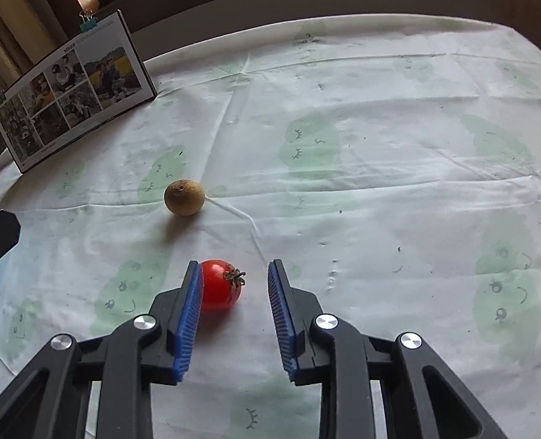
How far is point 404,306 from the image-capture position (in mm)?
122

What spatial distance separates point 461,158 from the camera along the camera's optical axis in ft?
0.52

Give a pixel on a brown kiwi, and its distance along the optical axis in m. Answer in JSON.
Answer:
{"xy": [185, 196], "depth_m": 0.177}

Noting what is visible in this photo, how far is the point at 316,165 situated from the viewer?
0.622 ft

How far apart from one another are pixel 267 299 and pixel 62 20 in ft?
3.21

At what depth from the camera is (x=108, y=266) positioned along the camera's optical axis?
0.18m

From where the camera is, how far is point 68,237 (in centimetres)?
21.1

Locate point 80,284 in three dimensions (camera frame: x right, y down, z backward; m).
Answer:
(-0.142, 0.053, -0.175)

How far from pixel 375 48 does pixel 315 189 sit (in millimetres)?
226

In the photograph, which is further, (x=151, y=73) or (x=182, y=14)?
(x=182, y=14)

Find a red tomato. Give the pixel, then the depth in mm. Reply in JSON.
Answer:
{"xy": [220, 284], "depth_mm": 134}

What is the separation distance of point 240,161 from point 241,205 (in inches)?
1.73

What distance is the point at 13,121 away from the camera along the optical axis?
0.30m

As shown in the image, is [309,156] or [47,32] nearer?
[309,156]

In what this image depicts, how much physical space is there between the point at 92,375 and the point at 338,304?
10.9 cm

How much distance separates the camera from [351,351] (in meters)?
0.07

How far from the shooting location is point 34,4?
427mm

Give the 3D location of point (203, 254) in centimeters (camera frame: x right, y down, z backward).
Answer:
(-4.1, 2.2, -16.9)

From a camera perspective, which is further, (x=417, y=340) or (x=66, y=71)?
(x=66, y=71)
